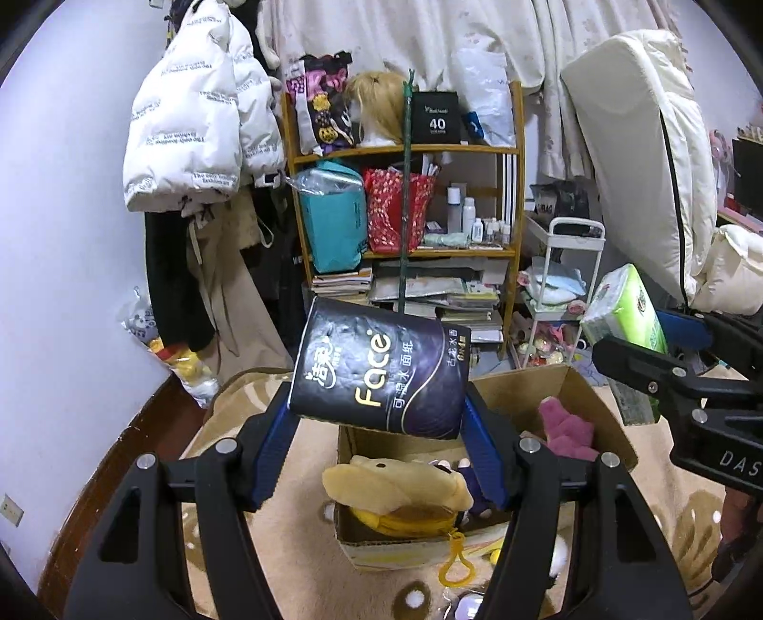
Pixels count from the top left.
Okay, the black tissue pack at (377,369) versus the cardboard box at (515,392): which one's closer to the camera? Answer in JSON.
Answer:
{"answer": "black tissue pack"}
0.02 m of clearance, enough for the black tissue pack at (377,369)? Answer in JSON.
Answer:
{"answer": false}
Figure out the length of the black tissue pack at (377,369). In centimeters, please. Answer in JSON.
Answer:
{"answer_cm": 6.1}
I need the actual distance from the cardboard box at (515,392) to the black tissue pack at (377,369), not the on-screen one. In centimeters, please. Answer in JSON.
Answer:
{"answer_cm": 23.5}
